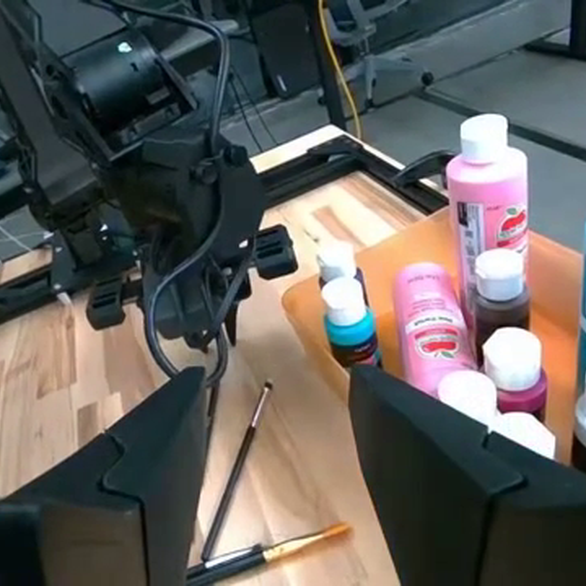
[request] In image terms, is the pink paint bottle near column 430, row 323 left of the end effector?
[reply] No
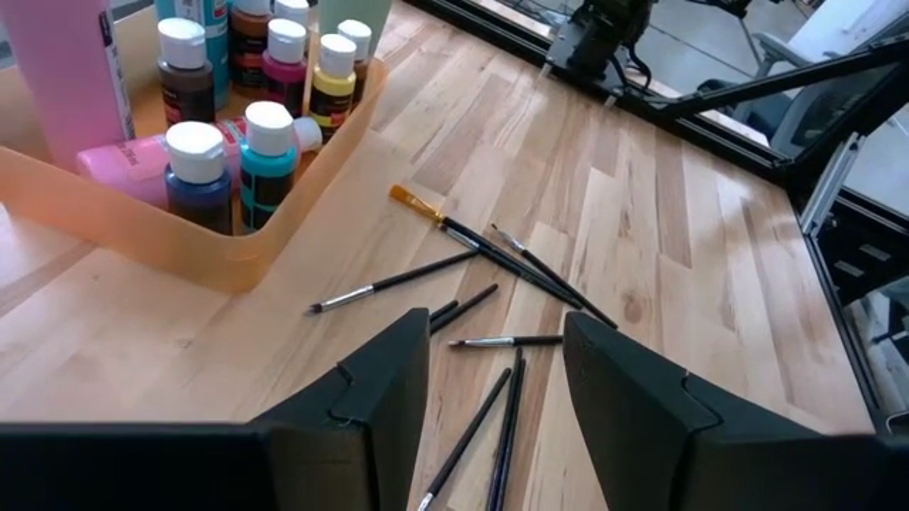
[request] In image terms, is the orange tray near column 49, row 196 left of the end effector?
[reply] Yes
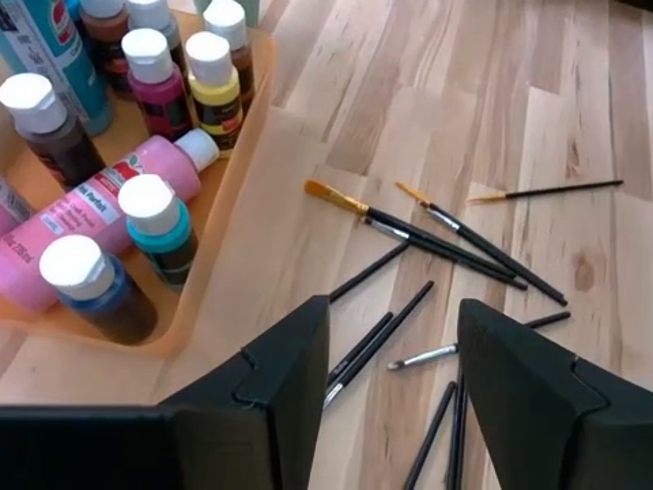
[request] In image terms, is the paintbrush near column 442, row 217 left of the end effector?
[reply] No
